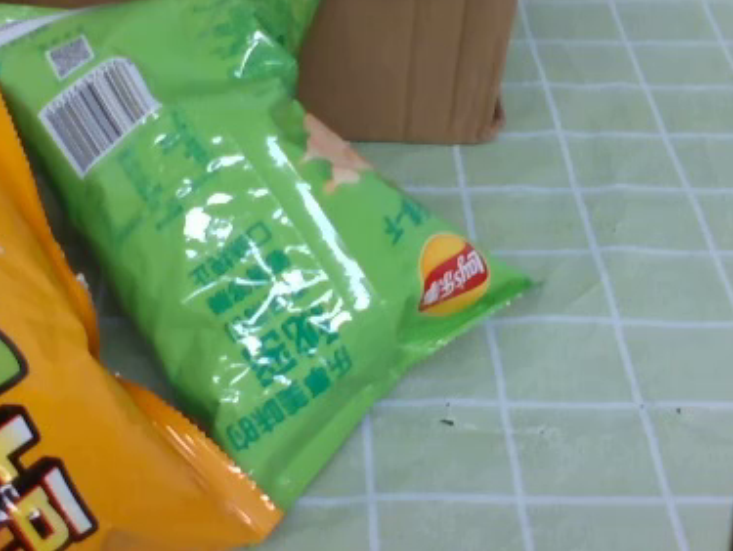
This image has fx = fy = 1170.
Input: Is the green bag at (235, 241) more in the foreground than the surface at (632, 311)? Return a boolean.
Output: True
Input: Give me the depth of the surface at (348, 272).
Output: 37.0 cm.
Input: ok so the surface at (671, 331) and the surface at (366, 221), which one is further away from the camera in this shot
Output: Looks like the surface at (671, 331).
Input: Less than 20 cm from the camera: is that where the surface at (120, 254) is? Return a boolean.
Output: False
Input: What's the distance to the surface at (292, 280) from the camera position?
Output: The camera is 36.5 cm from the surface at (292, 280).
Input: Distance of the surface at (319, 325) from the lens?
Output: Maybe 36.6 cm.
